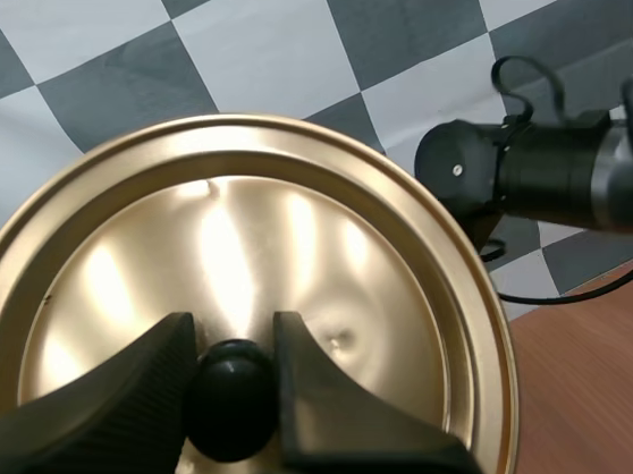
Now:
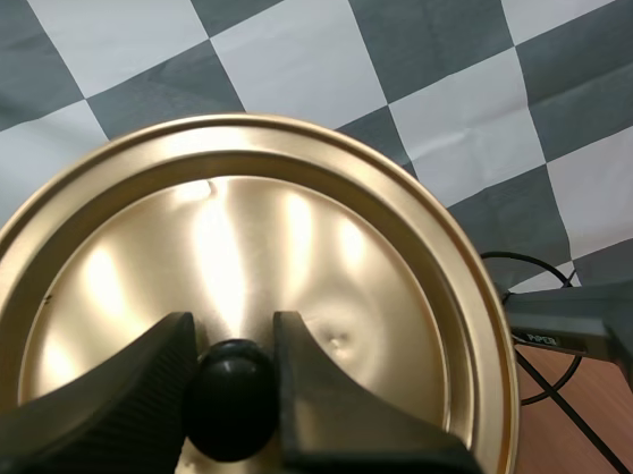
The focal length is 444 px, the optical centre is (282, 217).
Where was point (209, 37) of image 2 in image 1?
[171, 19]
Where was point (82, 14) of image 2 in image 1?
out of view
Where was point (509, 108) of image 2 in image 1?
[483, 95]
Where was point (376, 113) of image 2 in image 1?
[348, 101]
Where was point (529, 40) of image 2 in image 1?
[502, 26]
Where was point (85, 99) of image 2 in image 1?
[36, 85]
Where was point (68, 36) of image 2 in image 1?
[14, 15]
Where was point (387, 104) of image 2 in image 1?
[360, 92]
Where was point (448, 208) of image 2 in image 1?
hidden
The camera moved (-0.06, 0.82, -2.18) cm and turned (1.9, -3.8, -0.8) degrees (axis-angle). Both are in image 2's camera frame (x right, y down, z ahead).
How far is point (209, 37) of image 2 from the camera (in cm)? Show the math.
Match in image 1: (171, 19)
Lens distortion: small
With the camera's turn undone = (171, 19) rotated by (-1.9, 3.8, 0.8) degrees = (206, 38)
Shift in x = 206 - 209 = -3 px, too small to triangulate
Depth by eye ≈ 50.0 cm
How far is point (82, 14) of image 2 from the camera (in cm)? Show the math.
Match in image 1: out of view, so can't triangulate
Depth by eye ≈ 48.4 cm
